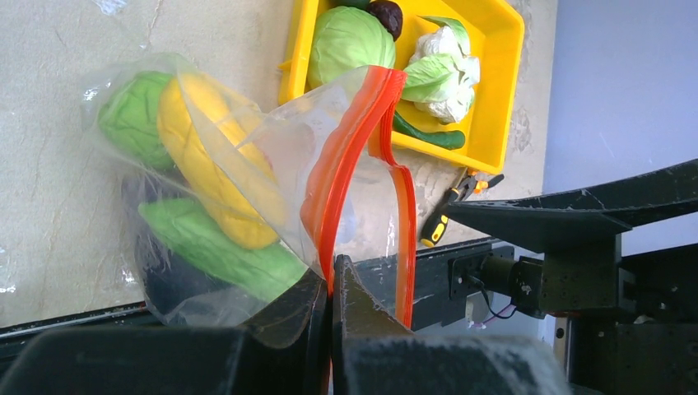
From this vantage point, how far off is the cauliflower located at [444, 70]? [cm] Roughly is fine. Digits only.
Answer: 41
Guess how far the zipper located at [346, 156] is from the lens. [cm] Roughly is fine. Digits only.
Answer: 11
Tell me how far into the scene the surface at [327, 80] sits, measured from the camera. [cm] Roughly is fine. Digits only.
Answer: 34
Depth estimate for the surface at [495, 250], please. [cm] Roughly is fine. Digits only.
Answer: 67
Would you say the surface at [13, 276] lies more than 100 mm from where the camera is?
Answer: Yes
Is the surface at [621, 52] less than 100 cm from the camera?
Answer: Yes
